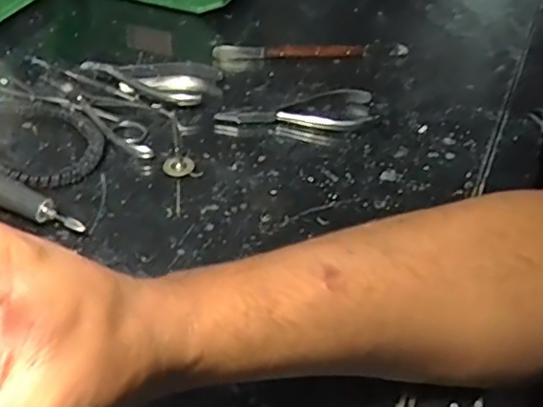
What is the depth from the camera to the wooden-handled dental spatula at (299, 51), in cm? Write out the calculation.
Edge pixels: (212, 53), (408, 53)
Physical size across the view ≈ 17.8 cm
Size in pixels = 408 - 212 = 196 px
Focal length ≈ 610 px
Distance = focal length · physical size / size in pixels = 610 · 17.8 / 196 = 55.4 cm
